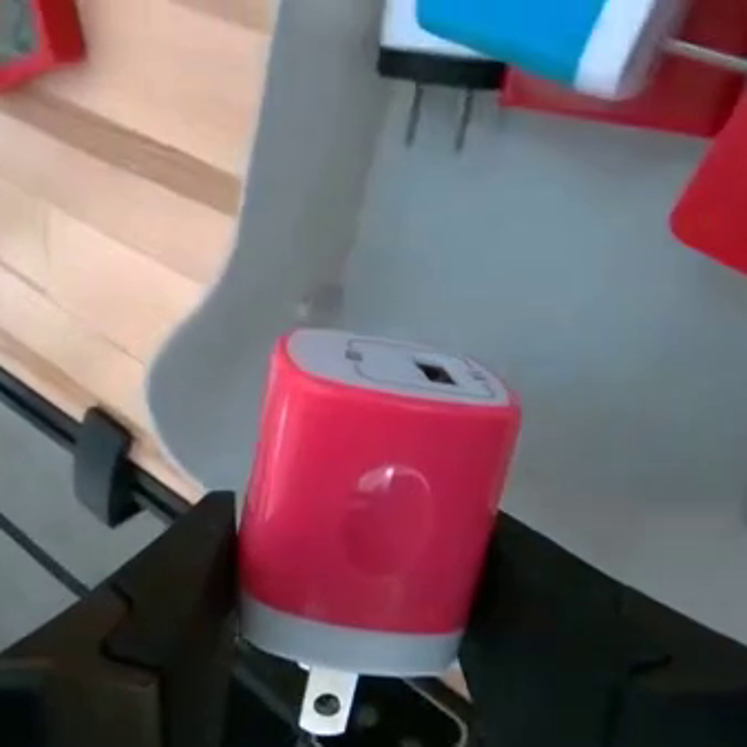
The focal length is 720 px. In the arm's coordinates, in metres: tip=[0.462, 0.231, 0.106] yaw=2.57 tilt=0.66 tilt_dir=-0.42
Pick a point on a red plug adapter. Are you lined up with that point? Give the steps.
Red plug adapter: pixel (372, 502)
Spot straight below the gripper: (570, 332)
Error right in the image ~ 0.014 m, ignoring height (the point only appears left of the landing spot because of the viewpoint)
Error up in the image ~ 0.019 m, ignoring height (the point only appears below the landing spot because of the viewpoint)
Image right, in the arm's axes = (cos(yaw), sin(yaw)) = (cos(2.57), sin(2.57)) = (-0.841, 0.541)
Image up, in the arm's axes = (-sin(yaw), cos(yaw)) = (-0.541, -0.841)
Move = error right * image right + error up * image up = 0.014 * (-0.841, 0.541) + 0.019 * (-0.541, -0.841) = (-0.022, -0.008) m
Target = tip + move = (0.462, 0.231) + (-0.022, -0.008) = (0.440, 0.223) m
Distance to move = sqrt((-0.022)**2 + (-0.008)**2) = 0.023 m
Lined up (within 0.02 m)? 0.023 >= 0.02, so no
